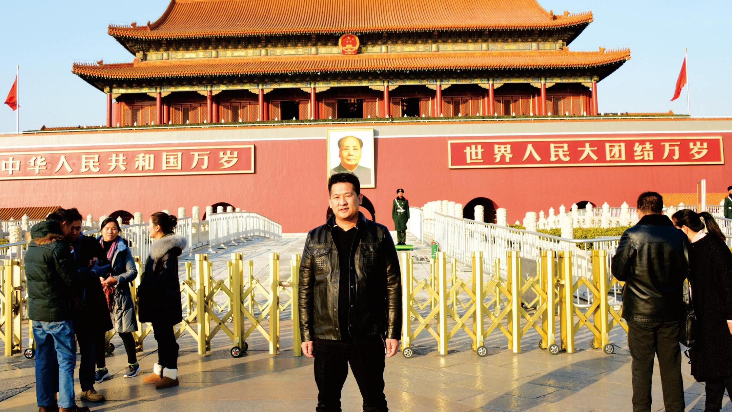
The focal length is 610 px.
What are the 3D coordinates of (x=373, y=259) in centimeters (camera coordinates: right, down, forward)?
(4, 28, 323)

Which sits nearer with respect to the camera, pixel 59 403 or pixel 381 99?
pixel 59 403

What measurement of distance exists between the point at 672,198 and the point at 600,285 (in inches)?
722

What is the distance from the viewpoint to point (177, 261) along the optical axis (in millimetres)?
4701

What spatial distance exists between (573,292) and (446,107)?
2129cm

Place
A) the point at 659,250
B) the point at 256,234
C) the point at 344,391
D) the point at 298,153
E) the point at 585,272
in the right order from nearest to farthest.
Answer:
1. the point at 659,250
2. the point at 344,391
3. the point at 585,272
4. the point at 256,234
5. the point at 298,153

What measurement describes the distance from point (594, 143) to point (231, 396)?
2081 centimetres

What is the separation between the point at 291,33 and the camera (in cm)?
2587

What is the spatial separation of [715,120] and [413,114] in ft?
37.8

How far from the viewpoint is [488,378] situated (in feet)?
16.0

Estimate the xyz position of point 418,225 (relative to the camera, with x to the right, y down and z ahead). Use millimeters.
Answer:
(1478, 561, 17383)

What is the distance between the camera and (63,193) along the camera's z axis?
22.9 meters

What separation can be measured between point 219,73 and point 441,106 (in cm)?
926

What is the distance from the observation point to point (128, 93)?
26.1 m

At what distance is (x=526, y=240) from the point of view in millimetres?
9598

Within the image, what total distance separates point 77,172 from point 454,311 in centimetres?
2083

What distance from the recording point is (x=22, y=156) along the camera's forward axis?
2299cm

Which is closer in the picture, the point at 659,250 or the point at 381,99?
the point at 659,250

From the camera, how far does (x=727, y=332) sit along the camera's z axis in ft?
12.4

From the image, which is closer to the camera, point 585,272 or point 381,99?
point 585,272

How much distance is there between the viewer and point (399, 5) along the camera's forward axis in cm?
2906

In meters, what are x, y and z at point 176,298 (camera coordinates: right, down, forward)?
(-1.49, 0.72, 4.79)

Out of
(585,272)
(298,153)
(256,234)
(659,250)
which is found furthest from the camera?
(298,153)
